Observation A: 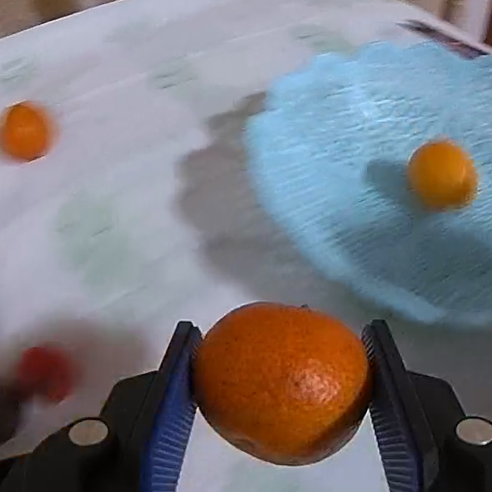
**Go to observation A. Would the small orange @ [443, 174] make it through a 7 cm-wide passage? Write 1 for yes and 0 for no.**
1

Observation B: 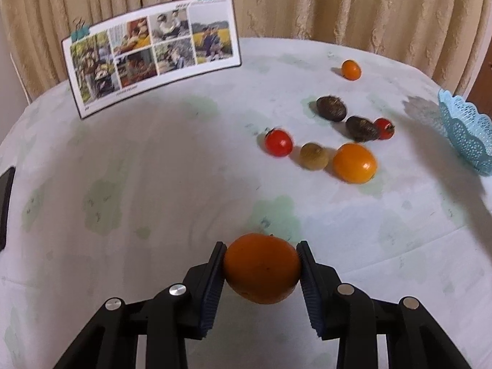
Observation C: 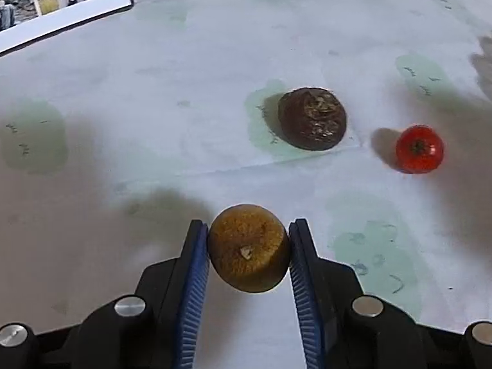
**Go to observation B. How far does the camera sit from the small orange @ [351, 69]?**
33.6 cm

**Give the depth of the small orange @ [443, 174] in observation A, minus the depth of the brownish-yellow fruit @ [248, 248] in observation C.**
16.7 cm

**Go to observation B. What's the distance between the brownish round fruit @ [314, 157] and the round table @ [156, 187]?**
14.4 cm

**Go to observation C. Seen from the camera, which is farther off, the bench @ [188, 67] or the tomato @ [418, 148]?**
the bench

